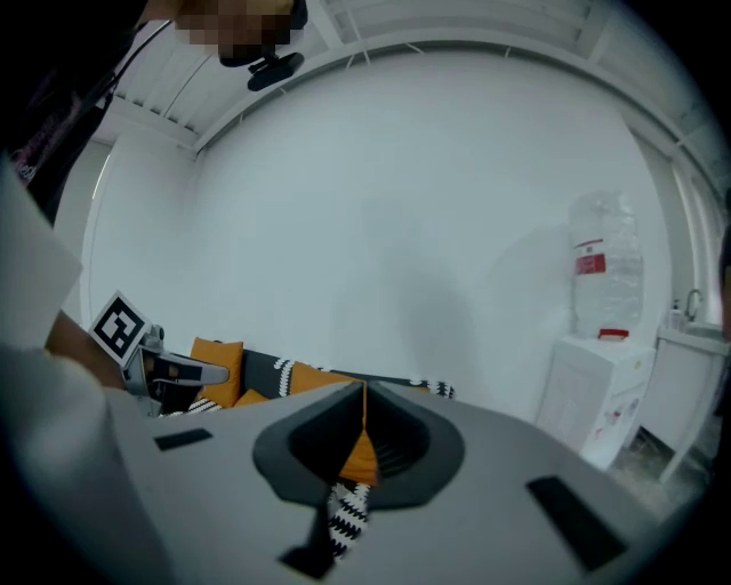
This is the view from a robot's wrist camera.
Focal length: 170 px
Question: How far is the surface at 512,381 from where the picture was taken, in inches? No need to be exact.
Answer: Looks like 20 inches.

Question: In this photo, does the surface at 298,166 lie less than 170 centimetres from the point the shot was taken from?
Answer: Yes

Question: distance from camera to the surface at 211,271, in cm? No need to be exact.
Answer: It's roughly 102 centimetres from the lens.

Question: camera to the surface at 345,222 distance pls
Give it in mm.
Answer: Maybe 691 millimetres.

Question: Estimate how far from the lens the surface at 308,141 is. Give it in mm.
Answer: The surface at 308,141 sits about 744 millimetres away.

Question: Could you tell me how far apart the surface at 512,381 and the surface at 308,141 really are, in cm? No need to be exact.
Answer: That's roughly 151 centimetres.

